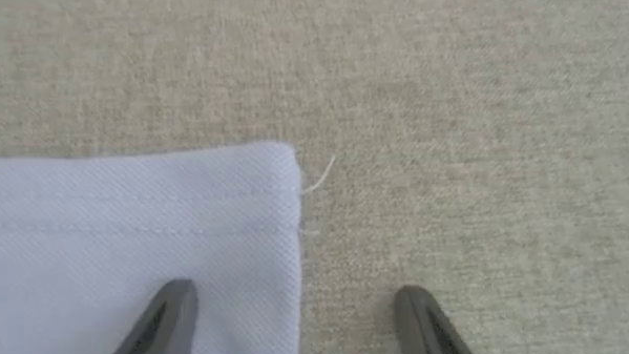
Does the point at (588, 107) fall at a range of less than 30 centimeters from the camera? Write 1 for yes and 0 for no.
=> 1
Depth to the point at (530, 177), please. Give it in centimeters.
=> Depth: 13.5 centimeters.
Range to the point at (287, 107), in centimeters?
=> Approximately 13.9 centimeters.
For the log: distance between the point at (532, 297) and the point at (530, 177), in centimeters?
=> About 3.1 centimeters, straight-line.
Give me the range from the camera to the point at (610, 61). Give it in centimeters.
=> It's roughly 14.8 centimeters from the lens.
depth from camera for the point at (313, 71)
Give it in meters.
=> 0.143 meters.
